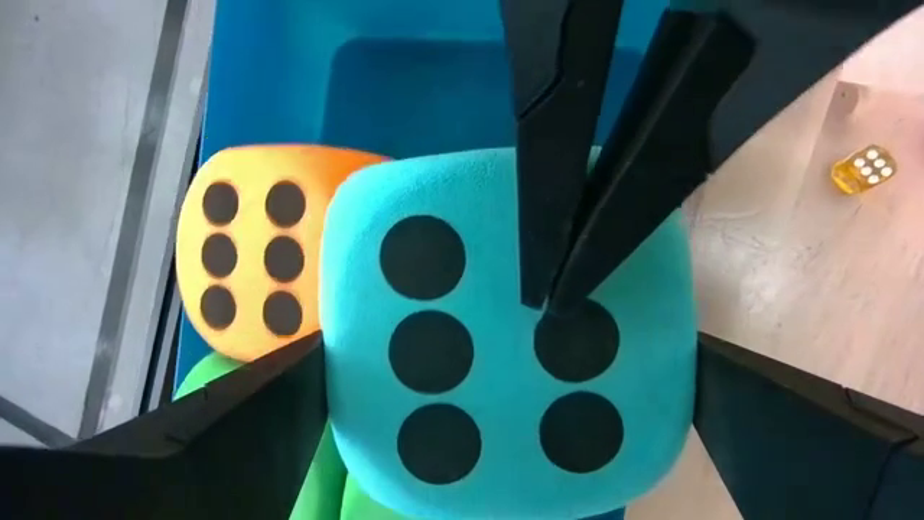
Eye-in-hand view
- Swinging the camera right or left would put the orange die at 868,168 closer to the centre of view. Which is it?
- right
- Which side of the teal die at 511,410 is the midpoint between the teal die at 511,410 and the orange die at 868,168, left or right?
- right
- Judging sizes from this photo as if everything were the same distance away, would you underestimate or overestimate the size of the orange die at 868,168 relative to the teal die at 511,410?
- underestimate
